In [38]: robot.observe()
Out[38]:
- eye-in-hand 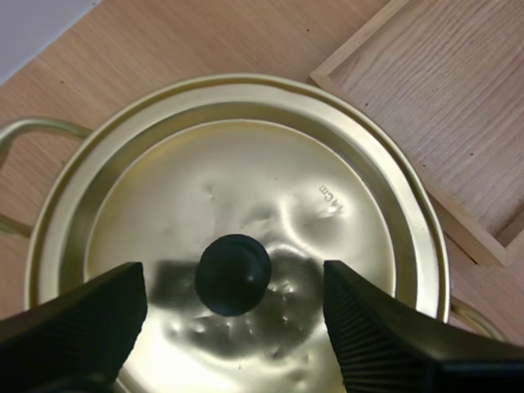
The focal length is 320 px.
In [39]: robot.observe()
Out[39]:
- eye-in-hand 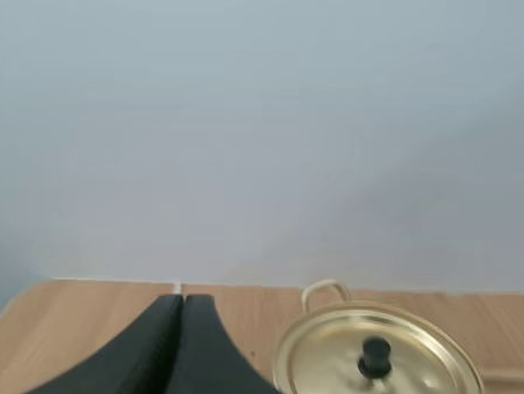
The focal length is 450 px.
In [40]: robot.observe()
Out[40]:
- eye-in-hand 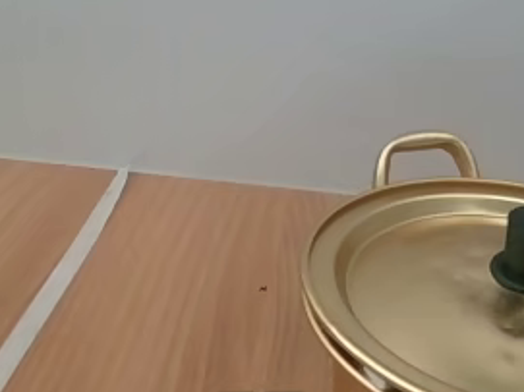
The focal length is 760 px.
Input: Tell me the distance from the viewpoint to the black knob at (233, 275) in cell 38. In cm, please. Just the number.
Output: 10.2
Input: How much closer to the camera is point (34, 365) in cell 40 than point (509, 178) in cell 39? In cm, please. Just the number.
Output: 19.5
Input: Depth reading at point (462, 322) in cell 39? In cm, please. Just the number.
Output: 50.2
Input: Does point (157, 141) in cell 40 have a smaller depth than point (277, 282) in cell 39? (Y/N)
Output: Y
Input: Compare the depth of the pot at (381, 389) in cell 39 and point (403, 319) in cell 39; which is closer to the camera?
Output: pot at (381, 389) in cell 39
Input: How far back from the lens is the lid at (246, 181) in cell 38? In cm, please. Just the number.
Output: 13.6
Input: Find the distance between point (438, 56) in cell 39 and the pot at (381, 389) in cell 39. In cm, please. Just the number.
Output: 32.1
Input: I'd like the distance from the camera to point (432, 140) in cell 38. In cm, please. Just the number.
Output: 20.4
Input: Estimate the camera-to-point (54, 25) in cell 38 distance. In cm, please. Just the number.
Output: 21.5
